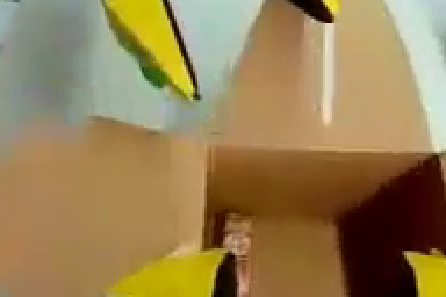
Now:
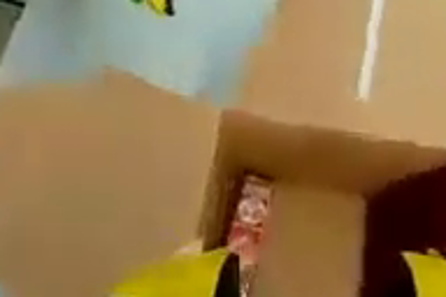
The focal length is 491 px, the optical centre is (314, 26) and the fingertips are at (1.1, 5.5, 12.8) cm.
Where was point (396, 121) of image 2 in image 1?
[357, 138]
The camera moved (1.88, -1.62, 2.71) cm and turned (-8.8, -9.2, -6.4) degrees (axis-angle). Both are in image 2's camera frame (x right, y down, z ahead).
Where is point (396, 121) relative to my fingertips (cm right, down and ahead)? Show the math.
In image 1: (357, 138)
Lens distortion: small
Corrected for the turn = (357, 138) rotated by (8.8, 9.2, 6.4) degrees = (428, 71)
Parallax in y = 71 - 121 = -50 px
Pixels from centre = 71 - 26 = 45 px
Depth = (focal length × move down - pixels from centre × move ahead) / parallax = (491 × (-1.62) - 45 × 2.71) / (-50) = (-795.42 - 121.95) / (-50) = -917.37 / (-50) = 18.3 cm
Right of the camera ≈ 3.1 cm
Down from the camera ≈ 3.7 cm
From the fingertips = (right, down, depth) - fingertips = (3.1, 3.7, 18.3) - (1.1, 5.5, 12.8) = (2.0, -1.8, 5.5) cm
Would closing now pinch that exact spot? no
